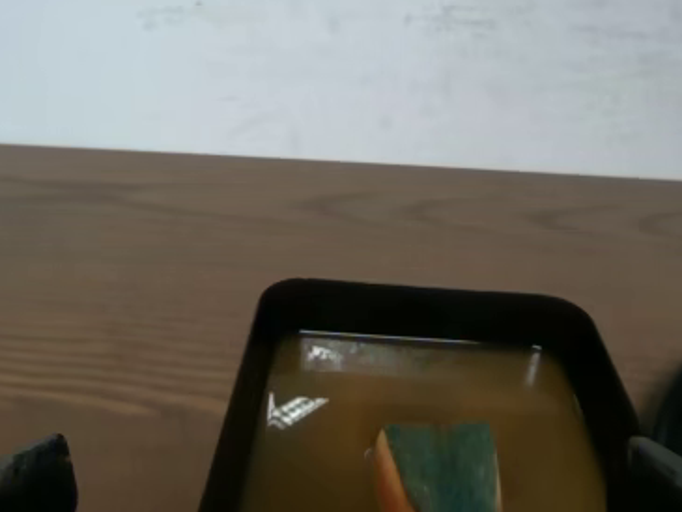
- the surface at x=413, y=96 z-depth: 56.7 centimetres
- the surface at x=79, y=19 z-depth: 54.4 centimetres
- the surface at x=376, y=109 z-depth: 57.6 centimetres
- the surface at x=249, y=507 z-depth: 26.8 centimetres
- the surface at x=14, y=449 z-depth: 29.5 centimetres
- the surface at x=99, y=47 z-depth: 55.7 centimetres
